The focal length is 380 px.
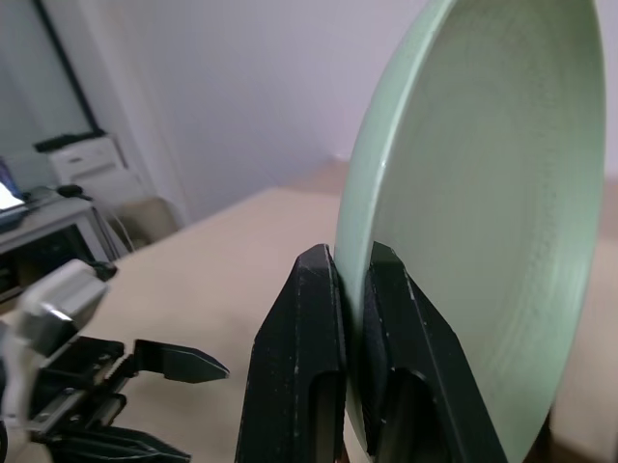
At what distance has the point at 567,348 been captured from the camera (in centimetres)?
18.1

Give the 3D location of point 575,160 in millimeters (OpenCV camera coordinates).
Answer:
(129, -33, 180)

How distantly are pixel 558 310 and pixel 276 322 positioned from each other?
0.180m

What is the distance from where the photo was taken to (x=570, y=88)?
16.1cm

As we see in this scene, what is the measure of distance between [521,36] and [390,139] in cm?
10.1

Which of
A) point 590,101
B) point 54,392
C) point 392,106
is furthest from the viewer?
point 54,392

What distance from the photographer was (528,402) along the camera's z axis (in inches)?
6.61

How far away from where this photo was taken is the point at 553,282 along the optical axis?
0.191m

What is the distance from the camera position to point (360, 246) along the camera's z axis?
0.234ft

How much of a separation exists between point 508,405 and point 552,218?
0.093 metres

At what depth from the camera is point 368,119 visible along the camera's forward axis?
7.8 cm

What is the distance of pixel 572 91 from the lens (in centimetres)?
16.2

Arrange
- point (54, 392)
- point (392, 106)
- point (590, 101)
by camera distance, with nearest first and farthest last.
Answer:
point (392, 106) → point (590, 101) → point (54, 392)

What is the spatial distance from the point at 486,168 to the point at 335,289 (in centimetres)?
10.7

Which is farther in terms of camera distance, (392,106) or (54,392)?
(54,392)

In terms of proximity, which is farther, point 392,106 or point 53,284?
point 53,284

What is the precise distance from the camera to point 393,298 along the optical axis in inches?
2.65

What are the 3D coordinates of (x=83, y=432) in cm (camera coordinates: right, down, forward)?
(-12.7, 11.7, 21.7)

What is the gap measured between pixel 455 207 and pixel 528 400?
0.335 ft

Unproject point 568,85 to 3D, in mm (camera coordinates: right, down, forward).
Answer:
(112, -62, 160)

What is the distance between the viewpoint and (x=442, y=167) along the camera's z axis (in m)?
0.123

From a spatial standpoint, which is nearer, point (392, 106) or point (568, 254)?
point (392, 106)

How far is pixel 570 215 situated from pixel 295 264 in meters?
0.174
